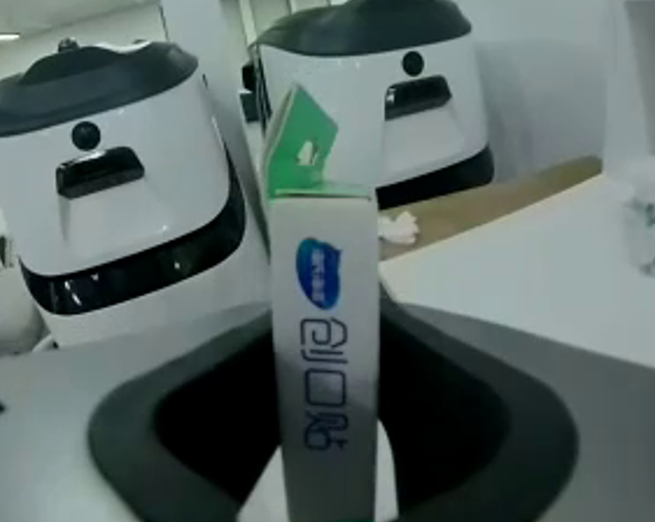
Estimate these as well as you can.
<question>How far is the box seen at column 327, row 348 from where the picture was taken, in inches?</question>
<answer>About 3.8 in</answer>
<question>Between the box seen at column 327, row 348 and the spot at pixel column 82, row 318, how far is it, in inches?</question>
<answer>About 33.2 in</answer>
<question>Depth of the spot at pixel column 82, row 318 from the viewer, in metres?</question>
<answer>About 0.735 m</answer>
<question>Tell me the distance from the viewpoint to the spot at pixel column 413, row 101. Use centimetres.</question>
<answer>About 68.6 cm</answer>
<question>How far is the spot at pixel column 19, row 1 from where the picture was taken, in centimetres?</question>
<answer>About 280.6 cm</answer>
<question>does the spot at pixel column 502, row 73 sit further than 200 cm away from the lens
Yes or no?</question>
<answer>No</answer>
